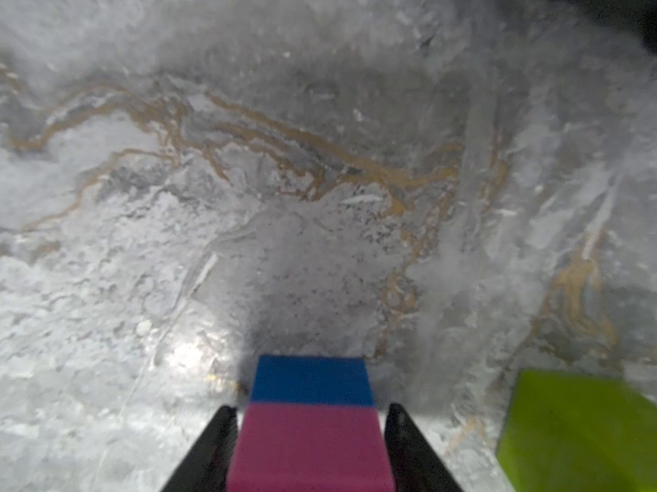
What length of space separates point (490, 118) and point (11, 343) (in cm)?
14.6

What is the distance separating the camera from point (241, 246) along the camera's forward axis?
9.0cm

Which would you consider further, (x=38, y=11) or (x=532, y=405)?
(x=532, y=405)

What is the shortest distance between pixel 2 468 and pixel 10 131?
9.9cm

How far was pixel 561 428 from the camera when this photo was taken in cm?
8.5

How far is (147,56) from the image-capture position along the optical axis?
0.255ft

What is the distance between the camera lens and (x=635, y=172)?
0.090 m

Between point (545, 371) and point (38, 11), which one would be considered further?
point (545, 371)

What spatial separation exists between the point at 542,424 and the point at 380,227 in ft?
0.212

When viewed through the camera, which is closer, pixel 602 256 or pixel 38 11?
pixel 38 11

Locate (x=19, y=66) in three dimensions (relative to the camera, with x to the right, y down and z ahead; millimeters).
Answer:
(-76, -41, 77)

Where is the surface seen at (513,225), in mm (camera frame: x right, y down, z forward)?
(50, -5, 92)

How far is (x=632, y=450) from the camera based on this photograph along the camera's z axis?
7.6 cm

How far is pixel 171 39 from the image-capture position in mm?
77

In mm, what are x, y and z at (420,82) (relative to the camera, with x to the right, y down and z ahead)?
(23, -38, 82)

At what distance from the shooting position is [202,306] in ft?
0.306

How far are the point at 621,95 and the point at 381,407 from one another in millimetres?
101

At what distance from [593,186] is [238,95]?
0.095m

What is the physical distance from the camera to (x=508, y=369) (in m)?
0.102

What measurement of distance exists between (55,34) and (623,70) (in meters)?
0.139

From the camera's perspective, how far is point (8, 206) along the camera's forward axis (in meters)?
0.084
